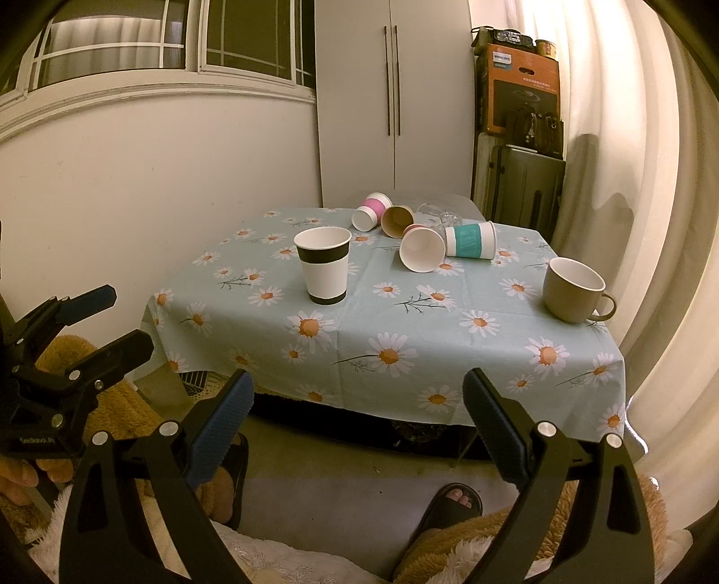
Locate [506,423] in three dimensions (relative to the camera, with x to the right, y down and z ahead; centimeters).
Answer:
(4.7, 3.9, 7.1)

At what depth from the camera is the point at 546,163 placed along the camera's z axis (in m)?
0.92

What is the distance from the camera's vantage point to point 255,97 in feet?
3.13

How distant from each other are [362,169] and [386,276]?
147.1 centimetres

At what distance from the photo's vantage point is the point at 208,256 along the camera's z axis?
54.0 cm

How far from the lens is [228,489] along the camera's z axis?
1.419 ft

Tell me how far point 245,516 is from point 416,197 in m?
1.17

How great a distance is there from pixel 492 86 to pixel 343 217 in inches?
45.33

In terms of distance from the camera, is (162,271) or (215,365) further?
(162,271)

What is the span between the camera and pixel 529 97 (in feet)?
2.98

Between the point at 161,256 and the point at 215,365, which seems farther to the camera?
the point at 161,256

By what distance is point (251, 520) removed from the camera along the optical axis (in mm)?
426

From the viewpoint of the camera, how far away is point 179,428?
0.07 m

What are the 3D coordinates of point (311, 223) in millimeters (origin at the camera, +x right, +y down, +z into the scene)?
(-113, -191, 677)

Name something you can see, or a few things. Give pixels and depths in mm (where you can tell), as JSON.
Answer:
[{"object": "teal-banded cup", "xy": [470, 241], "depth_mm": 453}, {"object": "clear glass", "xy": [442, 214]}, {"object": "black-banded cup", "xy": [323, 265], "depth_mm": 339}, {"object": "table", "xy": [389, 314], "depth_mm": 358}, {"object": "mug", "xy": [575, 289], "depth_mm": 282}, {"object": "pink-banded cup", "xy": [370, 211], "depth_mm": 584}]

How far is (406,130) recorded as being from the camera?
1.45m

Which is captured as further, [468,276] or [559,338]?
[468,276]

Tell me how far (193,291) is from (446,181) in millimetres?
1602
